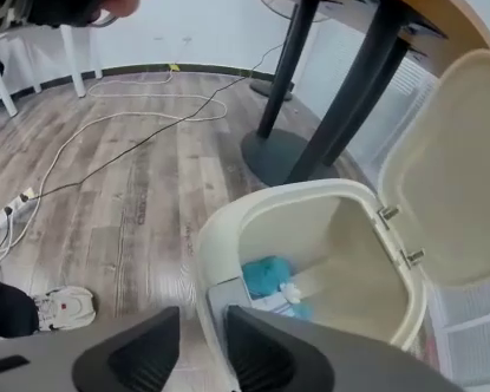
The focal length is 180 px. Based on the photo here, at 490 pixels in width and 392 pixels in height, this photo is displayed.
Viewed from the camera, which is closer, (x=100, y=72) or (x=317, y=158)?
(x=317, y=158)

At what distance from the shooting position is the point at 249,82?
1586mm

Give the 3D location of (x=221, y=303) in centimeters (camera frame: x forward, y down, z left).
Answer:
(11.0, 7.5, 1.4)

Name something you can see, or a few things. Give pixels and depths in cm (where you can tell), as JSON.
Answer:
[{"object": "power strip", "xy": [15, 209]}, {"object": "cream trash bin", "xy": [222, 232], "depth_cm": 14.5}]

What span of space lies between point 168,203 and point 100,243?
26.0 centimetres

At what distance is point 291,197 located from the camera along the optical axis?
0.680ft

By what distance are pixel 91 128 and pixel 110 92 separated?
1.722ft

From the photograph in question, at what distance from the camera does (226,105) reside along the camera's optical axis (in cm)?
115.7

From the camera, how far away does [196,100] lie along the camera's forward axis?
111.2cm

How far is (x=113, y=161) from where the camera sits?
625 millimetres

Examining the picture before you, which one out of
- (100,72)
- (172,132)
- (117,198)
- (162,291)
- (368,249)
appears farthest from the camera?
(100,72)

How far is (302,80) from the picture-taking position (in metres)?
1.613

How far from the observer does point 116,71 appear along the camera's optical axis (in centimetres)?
124.7

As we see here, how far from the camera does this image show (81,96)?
3.021ft

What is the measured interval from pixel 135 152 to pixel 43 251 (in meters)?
0.534

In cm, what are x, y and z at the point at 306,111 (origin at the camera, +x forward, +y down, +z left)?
(148.6, -70.9, -53.0)

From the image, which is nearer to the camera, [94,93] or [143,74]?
[94,93]

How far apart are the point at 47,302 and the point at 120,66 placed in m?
1.908
